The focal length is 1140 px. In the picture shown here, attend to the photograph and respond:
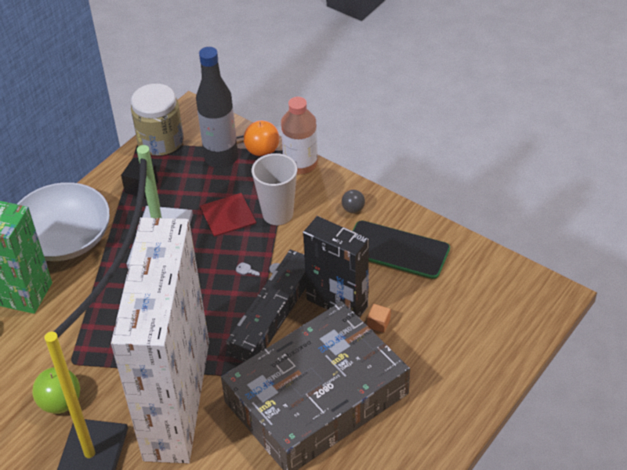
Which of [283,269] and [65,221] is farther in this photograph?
[65,221]

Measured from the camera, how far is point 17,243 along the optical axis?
1.679m

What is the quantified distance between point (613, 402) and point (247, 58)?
1558 millimetres

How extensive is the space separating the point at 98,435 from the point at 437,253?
23.79 inches

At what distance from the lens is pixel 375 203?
1.919 meters

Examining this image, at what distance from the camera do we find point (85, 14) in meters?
2.176

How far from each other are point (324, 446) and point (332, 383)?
87 millimetres

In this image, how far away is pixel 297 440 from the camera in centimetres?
153.8

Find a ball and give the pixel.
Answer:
[353,201]

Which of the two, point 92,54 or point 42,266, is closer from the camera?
point 42,266

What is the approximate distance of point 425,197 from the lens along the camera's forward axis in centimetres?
308.9

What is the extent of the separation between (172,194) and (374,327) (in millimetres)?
445

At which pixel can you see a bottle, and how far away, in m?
[300,135], 1.901 m

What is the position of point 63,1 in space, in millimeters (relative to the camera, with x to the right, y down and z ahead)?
(-463, -432, 2109)

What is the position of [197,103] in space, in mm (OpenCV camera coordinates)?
(-191, -219, 1890)

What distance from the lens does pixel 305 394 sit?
62.51 inches

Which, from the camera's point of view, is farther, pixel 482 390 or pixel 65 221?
pixel 65 221

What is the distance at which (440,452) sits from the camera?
5.231 feet

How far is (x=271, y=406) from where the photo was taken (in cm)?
157.6
